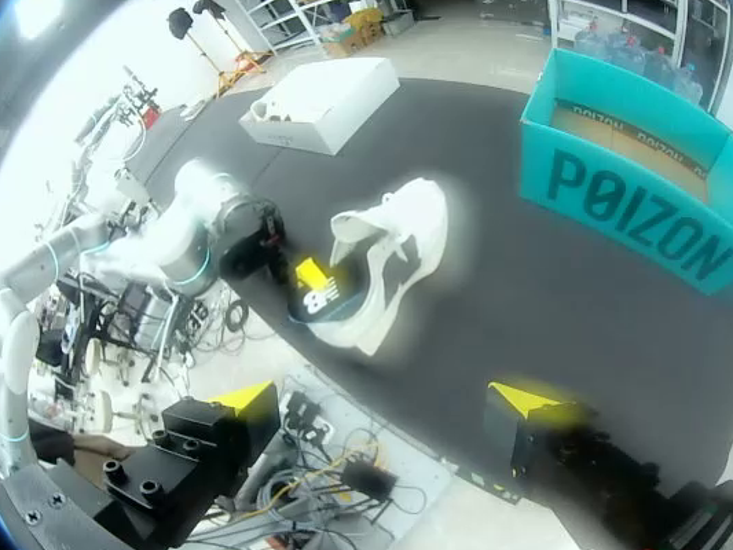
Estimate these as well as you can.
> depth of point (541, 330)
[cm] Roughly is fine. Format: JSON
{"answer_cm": 33}
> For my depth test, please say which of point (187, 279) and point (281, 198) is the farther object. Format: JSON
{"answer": "point (281, 198)"}
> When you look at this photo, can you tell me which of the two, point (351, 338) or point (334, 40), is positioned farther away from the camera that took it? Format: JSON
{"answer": "point (334, 40)"}
